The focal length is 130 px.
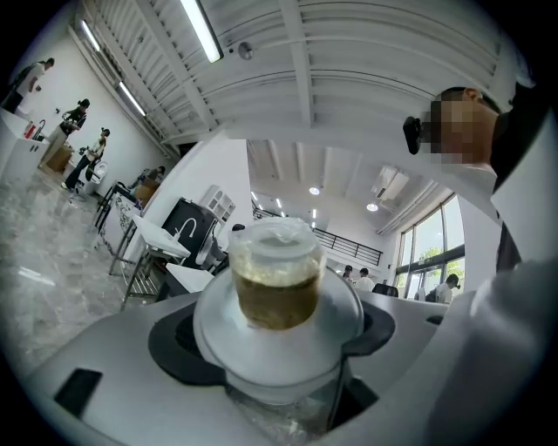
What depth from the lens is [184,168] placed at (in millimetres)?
1645

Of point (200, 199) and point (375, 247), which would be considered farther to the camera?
point (375, 247)

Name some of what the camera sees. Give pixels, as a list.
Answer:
- bottle [276,287]

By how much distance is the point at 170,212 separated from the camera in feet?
5.465

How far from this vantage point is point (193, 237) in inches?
62.74

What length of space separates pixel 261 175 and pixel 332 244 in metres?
6.003

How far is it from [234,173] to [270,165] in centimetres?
426.6

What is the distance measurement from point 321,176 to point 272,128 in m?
5.641

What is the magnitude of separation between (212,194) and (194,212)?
1.505m

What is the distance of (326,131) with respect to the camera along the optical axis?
4.263ft

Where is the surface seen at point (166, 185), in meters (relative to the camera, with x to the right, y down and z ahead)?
(-1.549, -0.522, 1.511)

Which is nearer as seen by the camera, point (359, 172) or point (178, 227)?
point (178, 227)

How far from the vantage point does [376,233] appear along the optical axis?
5.625 metres

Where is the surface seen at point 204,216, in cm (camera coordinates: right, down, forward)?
(-97.4, -8.5, 165.0)

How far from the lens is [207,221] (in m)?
1.720

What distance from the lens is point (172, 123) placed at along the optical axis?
236.9cm

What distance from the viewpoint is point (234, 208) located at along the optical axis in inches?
150.53
